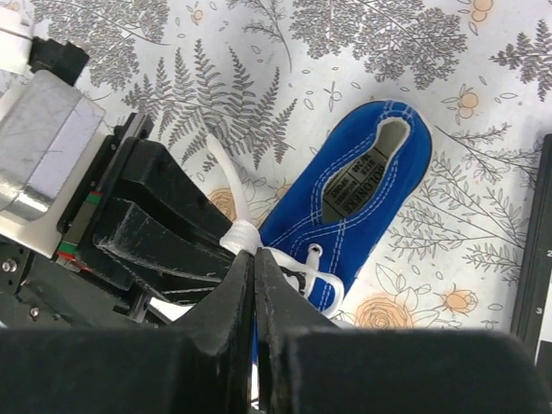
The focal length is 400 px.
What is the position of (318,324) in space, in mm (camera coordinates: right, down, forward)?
(8, 24, 81)

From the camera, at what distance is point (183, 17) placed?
32.2 centimetres

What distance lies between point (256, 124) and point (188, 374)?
28.8 cm

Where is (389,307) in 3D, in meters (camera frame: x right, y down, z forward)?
(0.082, 0.073, 0.296)

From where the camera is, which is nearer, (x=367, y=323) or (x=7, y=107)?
(x=7, y=107)

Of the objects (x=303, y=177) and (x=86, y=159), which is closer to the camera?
(x=86, y=159)

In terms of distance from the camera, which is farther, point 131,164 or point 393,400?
point 131,164

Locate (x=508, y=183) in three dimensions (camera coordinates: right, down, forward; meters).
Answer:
(0.149, -0.015, 0.263)

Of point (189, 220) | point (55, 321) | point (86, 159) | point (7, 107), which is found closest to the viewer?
point (7, 107)

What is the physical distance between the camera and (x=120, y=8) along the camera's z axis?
1.114ft

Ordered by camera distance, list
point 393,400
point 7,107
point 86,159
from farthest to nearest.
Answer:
point 86,159 → point 7,107 → point 393,400

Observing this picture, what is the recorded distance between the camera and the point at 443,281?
0.282m

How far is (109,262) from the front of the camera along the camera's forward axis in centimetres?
17.6

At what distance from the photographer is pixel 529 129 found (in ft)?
0.842

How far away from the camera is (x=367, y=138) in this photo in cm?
22.7

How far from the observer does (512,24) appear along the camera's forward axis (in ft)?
0.830

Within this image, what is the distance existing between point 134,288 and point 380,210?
5.80 inches

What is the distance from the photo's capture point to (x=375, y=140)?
22.1cm

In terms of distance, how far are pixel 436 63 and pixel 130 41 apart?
9.74 inches

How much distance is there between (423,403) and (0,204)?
14.5cm

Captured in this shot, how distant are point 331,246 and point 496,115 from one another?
13.6cm

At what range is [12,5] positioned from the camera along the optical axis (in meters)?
0.378

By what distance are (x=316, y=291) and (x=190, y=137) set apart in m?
0.166
